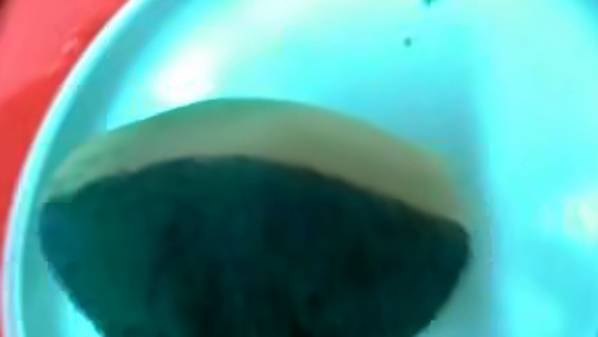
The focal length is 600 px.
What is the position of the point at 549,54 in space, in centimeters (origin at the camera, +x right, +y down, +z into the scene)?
(6.4, -2.9, 15.9)

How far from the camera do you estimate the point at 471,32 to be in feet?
0.498

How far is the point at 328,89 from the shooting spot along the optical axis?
5.72 inches

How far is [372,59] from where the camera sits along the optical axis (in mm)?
147

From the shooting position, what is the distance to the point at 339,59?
0.473 feet

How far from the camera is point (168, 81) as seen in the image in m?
0.135

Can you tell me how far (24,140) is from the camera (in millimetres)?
133

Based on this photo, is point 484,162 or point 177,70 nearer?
point 177,70

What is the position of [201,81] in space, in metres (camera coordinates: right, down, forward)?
(-0.023, -0.020, 0.137)

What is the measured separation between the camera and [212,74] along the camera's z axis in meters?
0.137

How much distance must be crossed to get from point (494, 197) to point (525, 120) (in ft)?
0.073

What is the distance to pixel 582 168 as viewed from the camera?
0.564 feet

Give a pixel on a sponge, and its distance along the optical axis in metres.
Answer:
(254, 264), 0.079 metres

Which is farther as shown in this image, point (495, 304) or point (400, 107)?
point (495, 304)

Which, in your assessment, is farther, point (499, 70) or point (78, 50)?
point (499, 70)

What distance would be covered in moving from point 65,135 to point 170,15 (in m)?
0.035

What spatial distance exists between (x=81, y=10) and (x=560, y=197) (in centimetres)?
13.6

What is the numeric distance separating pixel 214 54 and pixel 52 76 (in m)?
0.037

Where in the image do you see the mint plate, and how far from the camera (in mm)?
[549, 89], 162 mm
